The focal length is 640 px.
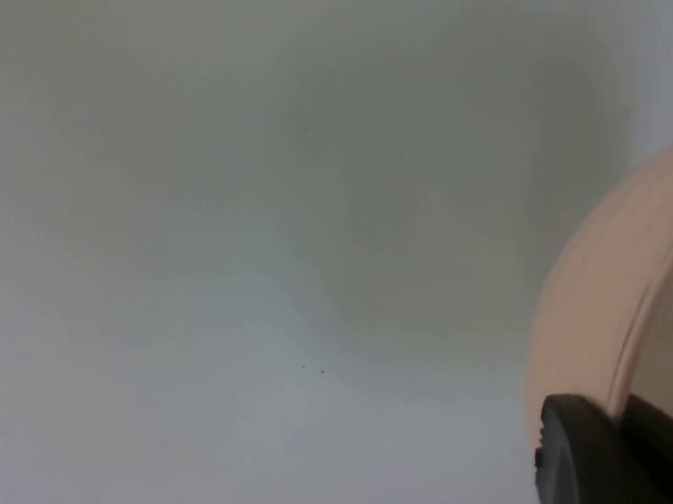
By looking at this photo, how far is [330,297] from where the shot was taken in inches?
9.58

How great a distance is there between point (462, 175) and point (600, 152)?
0.06 m

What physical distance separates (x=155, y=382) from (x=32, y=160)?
8.5 centimetres

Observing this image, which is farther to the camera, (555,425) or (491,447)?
(491,447)

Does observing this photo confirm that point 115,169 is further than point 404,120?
No

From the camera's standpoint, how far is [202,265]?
22.9 centimetres

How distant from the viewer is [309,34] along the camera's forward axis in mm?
228

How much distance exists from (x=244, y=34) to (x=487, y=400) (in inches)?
6.70

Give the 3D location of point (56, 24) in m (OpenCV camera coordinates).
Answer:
(-0.090, -0.076, 0.207)

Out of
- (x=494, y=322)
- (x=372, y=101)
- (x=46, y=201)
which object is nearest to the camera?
(x=46, y=201)

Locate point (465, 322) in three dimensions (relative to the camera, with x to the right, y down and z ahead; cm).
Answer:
(5.0, 2.4, 26.0)

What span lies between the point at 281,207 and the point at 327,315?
1.76 inches

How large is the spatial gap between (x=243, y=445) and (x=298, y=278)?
6.6 cm

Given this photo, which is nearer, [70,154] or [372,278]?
[70,154]

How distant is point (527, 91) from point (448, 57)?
3.6 centimetres

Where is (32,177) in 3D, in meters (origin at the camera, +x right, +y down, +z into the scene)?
(-0.100, -0.028, 0.211)

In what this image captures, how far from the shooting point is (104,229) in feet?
0.72

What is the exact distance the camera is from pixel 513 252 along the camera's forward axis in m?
0.26

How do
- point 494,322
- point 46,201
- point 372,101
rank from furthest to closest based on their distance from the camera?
point 494,322
point 372,101
point 46,201

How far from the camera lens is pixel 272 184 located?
232mm

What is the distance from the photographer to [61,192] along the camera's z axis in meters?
0.21

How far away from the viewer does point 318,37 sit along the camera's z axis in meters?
0.23

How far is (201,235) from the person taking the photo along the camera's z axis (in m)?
0.23
